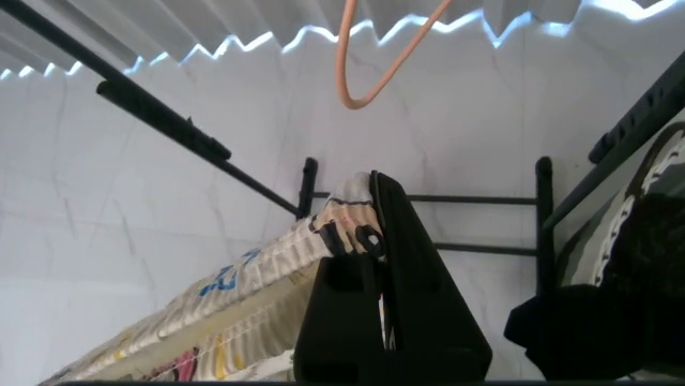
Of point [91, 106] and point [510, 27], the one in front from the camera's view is point [510, 27].
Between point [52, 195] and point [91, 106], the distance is 1.5 feet.
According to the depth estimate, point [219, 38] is 5.2 feet from the camera.
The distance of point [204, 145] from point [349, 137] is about 2.1 feet.
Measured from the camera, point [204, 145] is 2.4 feet away.
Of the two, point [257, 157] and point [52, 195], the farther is point [52, 195].
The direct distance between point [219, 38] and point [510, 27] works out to 3.9 feet.
